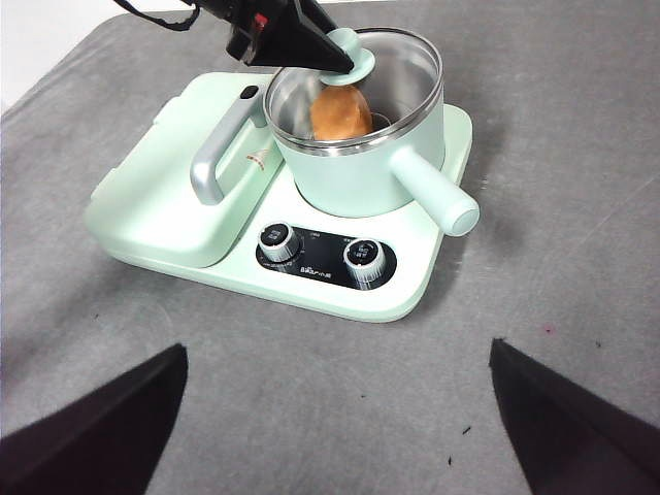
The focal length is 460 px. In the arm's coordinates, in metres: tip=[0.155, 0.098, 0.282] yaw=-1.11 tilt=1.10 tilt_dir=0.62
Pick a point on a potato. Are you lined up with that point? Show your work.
Potato: pixel (340, 112)
Going straight down, the gripper lands: below the image
Error right in the image: about -0.032 m
Error up in the image: about 0.288 m
Image right, in the arm's axes = (cos(yaw), sin(yaw)) = (cos(-1.11), sin(-1.11)) = (0.445, -0.896)
Image up, in the arm's axes = (-sin(yaw), cos(yaw)) = (0.896, 0.445)
Move = error right * image right + error up * image up = -0.032 * (0.445, -0.896) + 0.288 * (0.896, 0.445) = (0.244, 0.157) m
Target = tip + move = (0.155, 0.098) + (0.244, 0.157) = (0.399, 0.255) m
Length of the move = sqrt(0.244^2 + 0.157^2) = 0.290 m
Lined up (within 0.02 m)? 0.290 >= 0.02, so no
